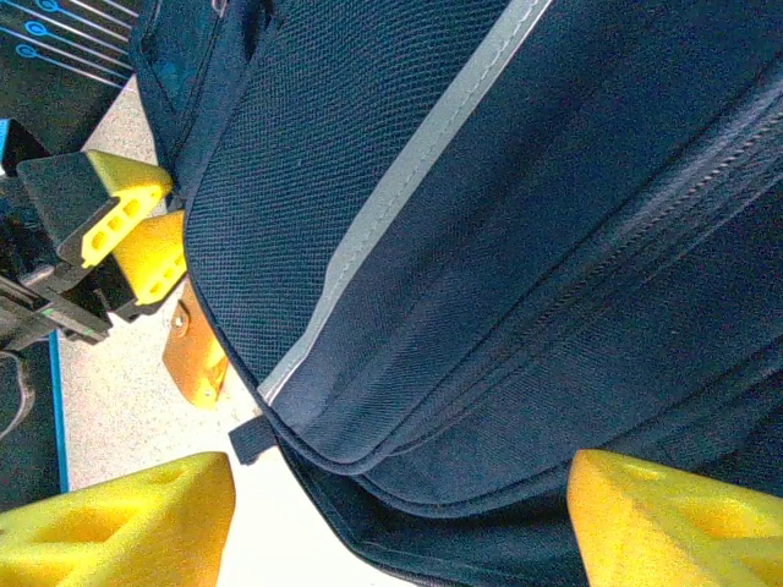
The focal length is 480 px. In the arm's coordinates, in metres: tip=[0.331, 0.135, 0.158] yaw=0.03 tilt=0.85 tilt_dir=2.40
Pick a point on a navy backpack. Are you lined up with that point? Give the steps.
Navy backpack: pixel (485, 231)
Where the gripper would land if lowered straight down: (541, 427)
Gap right in the picture: about -0.004 m
Gap up in the picture: about 0.056 m
Picture right, in the arm's axes = (cos(yaw), sin(yaw)) = (cos(0.03), sin(0.03)) = (1.000, 0.030)
Picture up, in the arm's axes = (-sin(yaw), cos(yaw)) = (-0.030, 1.000)
Move = gap right * picture right + gap up * picture up = -0.004 * (1.000, 0.030) + 0.056 * (-0.030, 1.000) = (-0.006, 0.056) m
Goal = tip + move = (0.331, 0.135) + (-0.006, 0.056) = (0.325, 0.191) m
Distance to move = sqrt((-0.006)^2 + 0.056^2) = 0.056 m
Lined up (within 0.02 m)? 0.056 >= 0.02, so no
